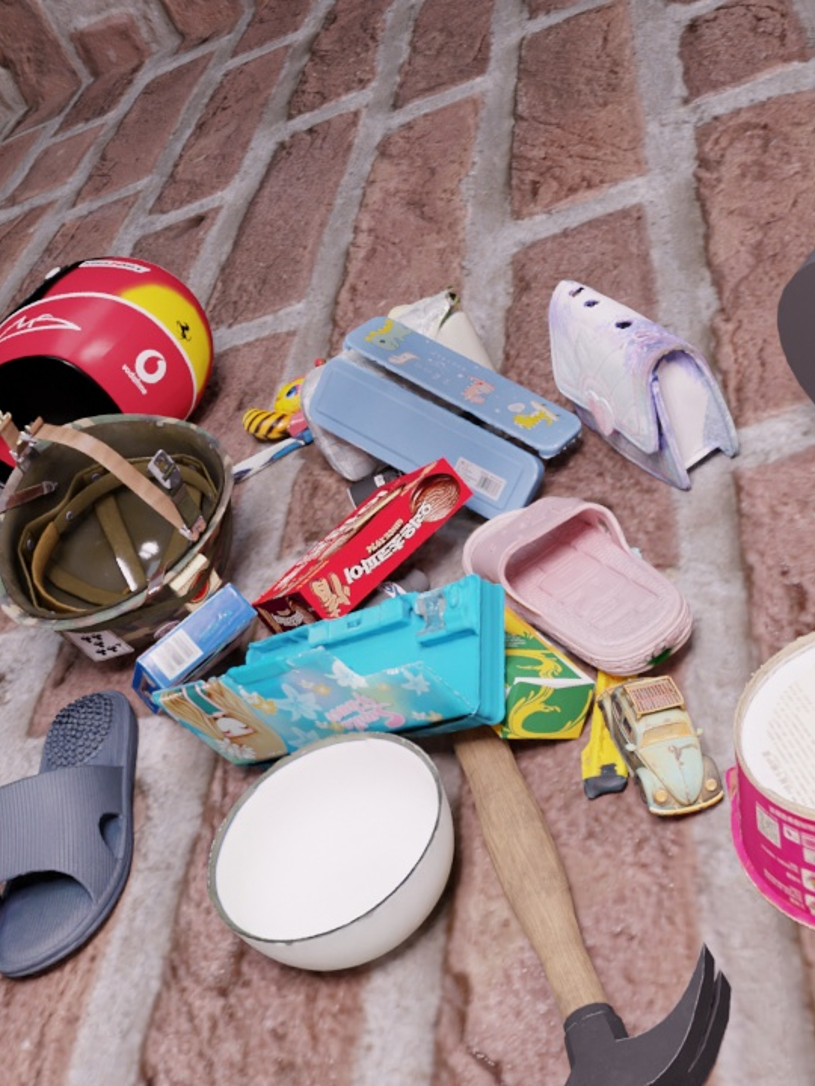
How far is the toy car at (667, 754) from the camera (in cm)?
81.9
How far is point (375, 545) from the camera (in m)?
1.043
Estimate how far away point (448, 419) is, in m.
1.087
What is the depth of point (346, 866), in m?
0.795
